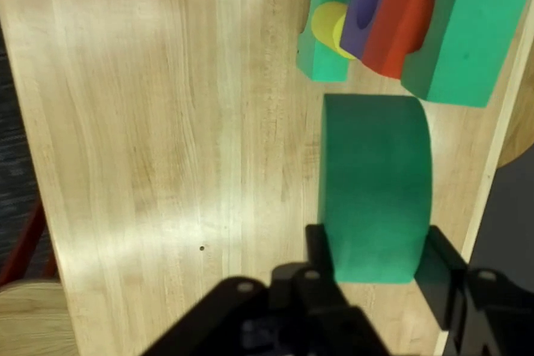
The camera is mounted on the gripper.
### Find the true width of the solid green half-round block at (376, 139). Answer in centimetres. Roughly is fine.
about 4 cm

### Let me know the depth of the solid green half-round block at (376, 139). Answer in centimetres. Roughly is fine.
about 16 cm

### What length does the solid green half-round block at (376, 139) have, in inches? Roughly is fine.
about 3 in

